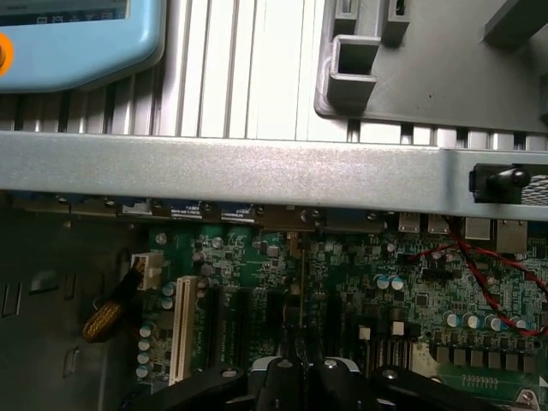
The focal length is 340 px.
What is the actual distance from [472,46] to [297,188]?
24.2 cm

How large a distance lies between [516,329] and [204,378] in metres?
0.215

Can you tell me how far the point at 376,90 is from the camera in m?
0.250

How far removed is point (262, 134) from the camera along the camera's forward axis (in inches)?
10.13

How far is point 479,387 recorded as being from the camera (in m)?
0.216

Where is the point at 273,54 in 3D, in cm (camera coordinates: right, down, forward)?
(0.0, -12.1, 26.2)

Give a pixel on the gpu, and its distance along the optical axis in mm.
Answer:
[301, 292], 229 mm

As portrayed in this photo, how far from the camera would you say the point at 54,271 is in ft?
0.548

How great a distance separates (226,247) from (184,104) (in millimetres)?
117

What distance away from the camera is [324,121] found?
0.838 feet

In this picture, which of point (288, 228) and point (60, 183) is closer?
point (60, 183)

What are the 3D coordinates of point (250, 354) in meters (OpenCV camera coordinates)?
(-0.016, 0.101, 0.232)

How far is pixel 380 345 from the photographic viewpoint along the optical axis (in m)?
0.219

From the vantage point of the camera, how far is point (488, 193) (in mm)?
81

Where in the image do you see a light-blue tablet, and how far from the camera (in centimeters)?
(69, 35), 24.1 centimeters

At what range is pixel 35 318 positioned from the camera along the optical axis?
15.8 cm

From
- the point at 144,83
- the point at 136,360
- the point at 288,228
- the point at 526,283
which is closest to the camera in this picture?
the point at 288,228
